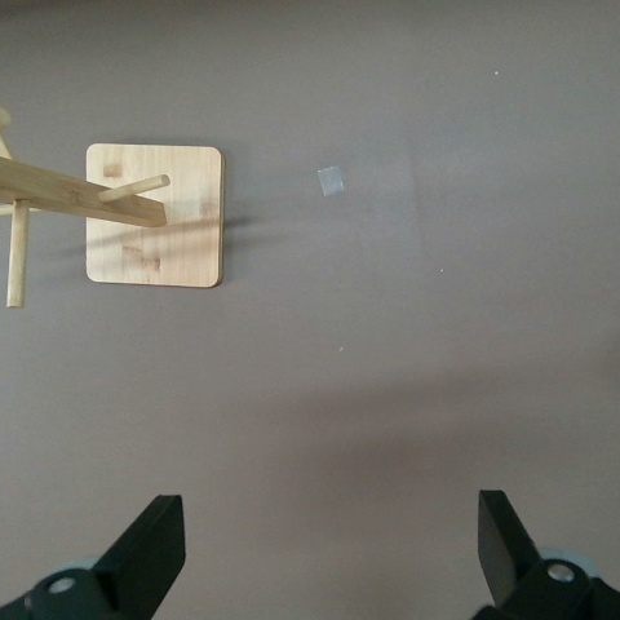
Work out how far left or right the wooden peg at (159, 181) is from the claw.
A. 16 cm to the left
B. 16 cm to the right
A

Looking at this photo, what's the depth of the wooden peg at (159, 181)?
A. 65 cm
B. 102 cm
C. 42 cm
C

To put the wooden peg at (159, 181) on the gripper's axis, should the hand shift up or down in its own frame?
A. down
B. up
B

